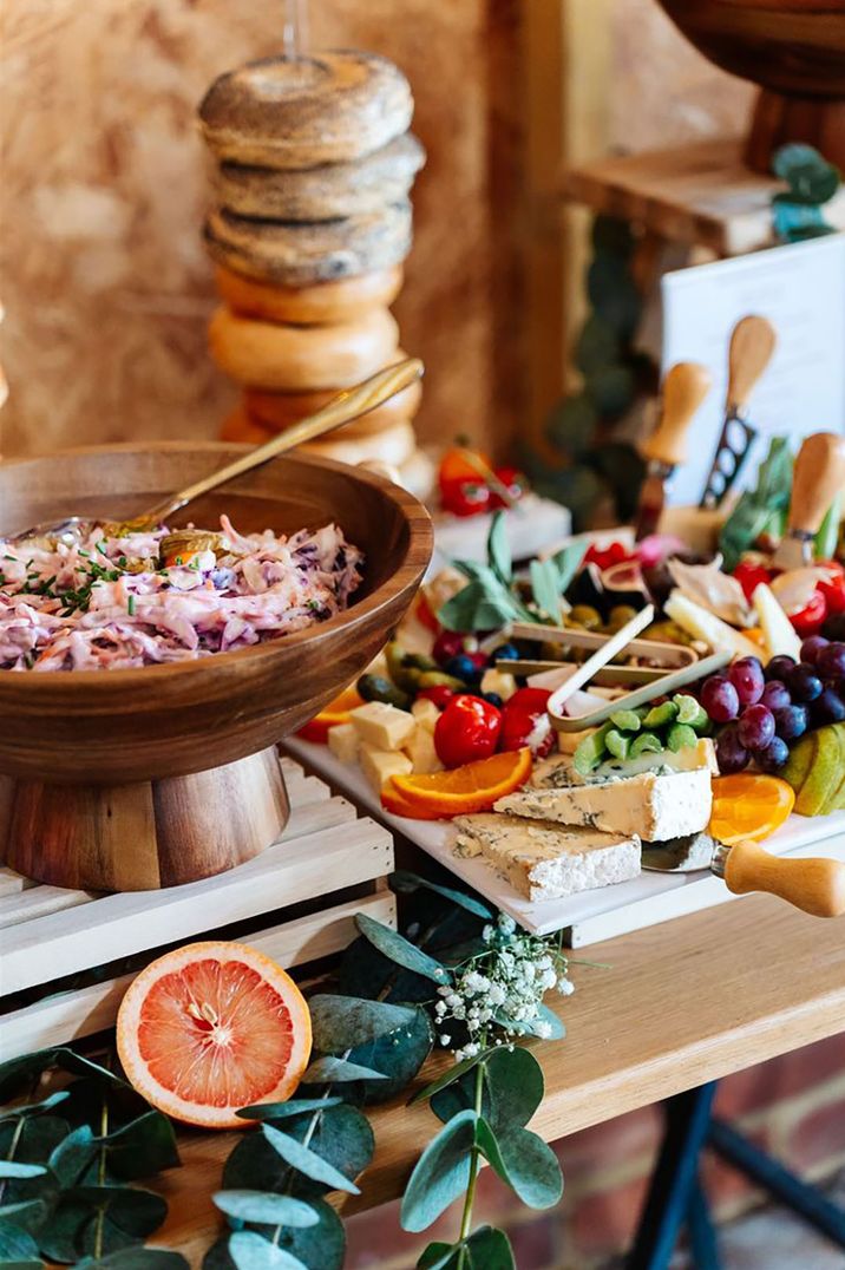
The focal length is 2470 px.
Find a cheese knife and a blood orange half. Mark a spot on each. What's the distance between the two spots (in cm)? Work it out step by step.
Cheese knife: at (738, 401), depth ≈ 144.2 cm
Blood orange half: at (214, 1034), depth ≈ 111.2 cm
Difference across the image ≈ 42.0 cm
Depth difference = 144.2 − 111.2 = 33.0 cm
Distance = √(difference across the image² + depth difference²) = √(42.0² + 33.0²) = 53.4 cm
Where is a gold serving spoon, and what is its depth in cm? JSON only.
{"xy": [255, 456], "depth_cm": 126.2}
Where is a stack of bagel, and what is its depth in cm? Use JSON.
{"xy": [314, 246], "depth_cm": 143.5}
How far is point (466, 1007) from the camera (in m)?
1.151
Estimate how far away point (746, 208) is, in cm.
158.7
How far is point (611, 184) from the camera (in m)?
1.652
